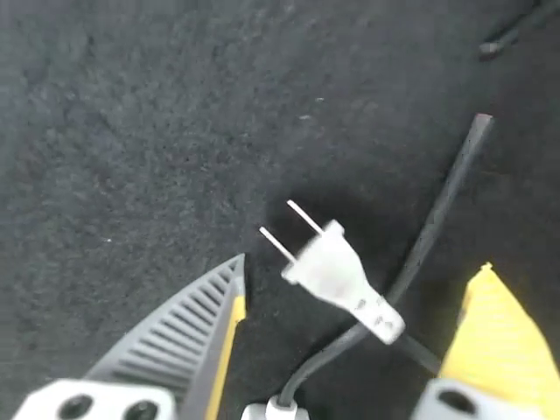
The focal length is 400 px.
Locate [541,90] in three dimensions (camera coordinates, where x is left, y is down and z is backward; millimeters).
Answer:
(-86, -36, -126)

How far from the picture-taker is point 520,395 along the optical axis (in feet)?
0.251

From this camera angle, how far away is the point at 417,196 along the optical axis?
0.452 feet

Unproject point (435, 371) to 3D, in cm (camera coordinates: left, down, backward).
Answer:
(-6.9, 7.0, -16.7)

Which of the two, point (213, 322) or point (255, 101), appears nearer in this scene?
point (213, 322)

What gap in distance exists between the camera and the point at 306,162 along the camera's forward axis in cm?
13.2

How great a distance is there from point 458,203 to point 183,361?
0.346ft

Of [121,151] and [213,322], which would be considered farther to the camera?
[121,151]

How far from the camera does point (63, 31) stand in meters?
0.115

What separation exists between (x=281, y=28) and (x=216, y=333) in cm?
8.7

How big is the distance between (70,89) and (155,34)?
31 millimetres

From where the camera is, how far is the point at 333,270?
126mm

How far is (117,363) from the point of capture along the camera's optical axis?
84 mm

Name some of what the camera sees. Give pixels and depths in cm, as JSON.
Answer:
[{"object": "two-prong plug", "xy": [335, 268], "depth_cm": 12.6}, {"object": "black cloth", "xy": [130, 131], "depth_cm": 12.6}]

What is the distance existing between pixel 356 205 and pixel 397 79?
0.140 ft

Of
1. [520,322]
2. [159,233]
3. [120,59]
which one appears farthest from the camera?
[159,233]

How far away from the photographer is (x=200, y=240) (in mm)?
141

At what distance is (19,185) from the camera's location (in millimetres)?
131
